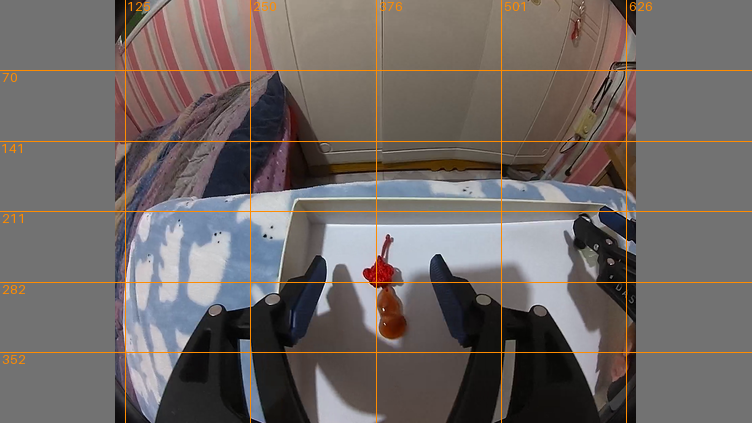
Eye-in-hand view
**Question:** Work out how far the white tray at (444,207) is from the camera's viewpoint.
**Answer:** 135 mm

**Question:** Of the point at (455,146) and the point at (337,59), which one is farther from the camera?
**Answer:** The point at (455,146)

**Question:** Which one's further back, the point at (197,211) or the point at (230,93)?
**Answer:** The point at (230,93)

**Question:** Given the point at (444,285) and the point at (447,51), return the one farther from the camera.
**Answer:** The point at (447,51)

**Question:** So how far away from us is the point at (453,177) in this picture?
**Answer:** 1136 mm

